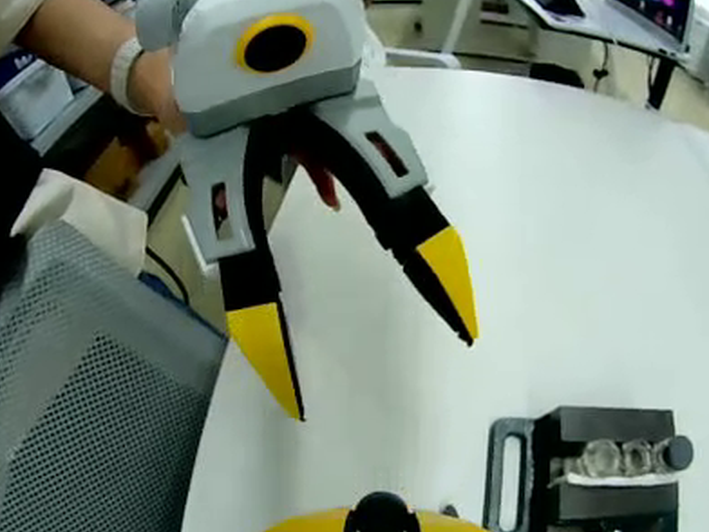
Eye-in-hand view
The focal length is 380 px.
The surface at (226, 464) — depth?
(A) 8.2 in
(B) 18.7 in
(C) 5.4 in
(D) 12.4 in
A
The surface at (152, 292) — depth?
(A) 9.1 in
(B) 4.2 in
A
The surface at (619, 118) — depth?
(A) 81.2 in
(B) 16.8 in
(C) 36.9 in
B
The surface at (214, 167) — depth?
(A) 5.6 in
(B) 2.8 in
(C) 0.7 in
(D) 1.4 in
A
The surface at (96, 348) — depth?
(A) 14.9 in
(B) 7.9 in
B
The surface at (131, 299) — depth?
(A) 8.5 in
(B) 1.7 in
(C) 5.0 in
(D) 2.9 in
A
